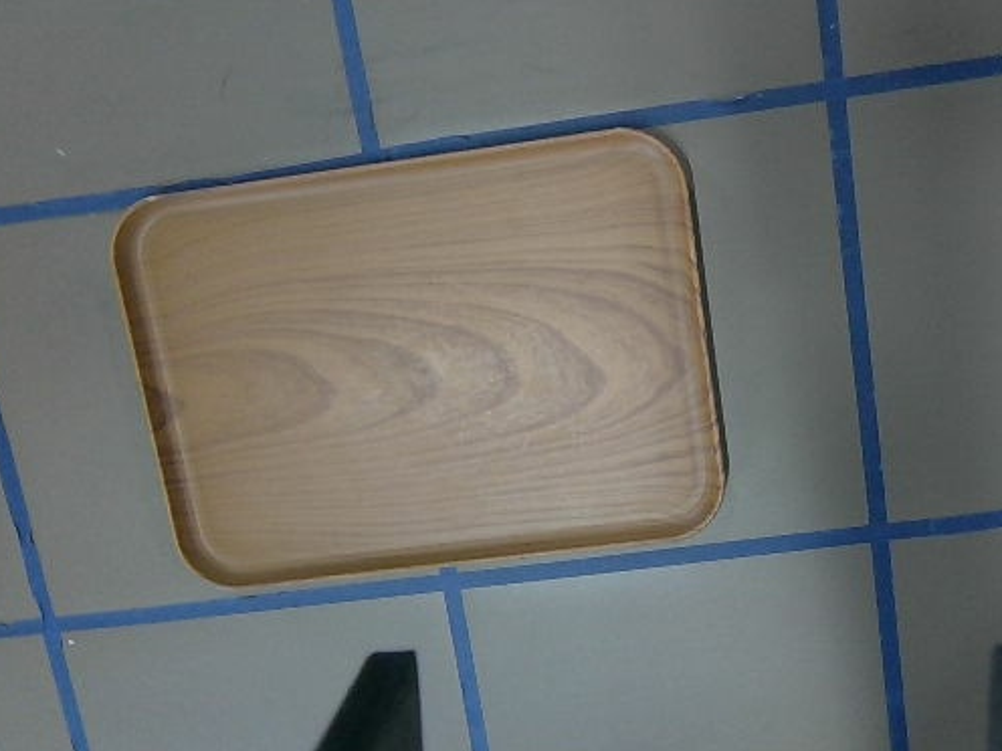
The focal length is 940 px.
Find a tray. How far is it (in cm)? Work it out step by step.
Location: (429, 362)
Opposite edges: (147, 405), (705, 324)
Apparent span = √((705 − 147)² + (405 − 324)²) = 564 px
Actual span ≈ 31.2 cm
Distance from the camera = focal length × actual span ÷ apparent span = 940 × 31.2 ÷ 564 = 52.0 cm
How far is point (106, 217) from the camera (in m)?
0.505
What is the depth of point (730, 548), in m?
0.522
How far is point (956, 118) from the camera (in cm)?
47.6
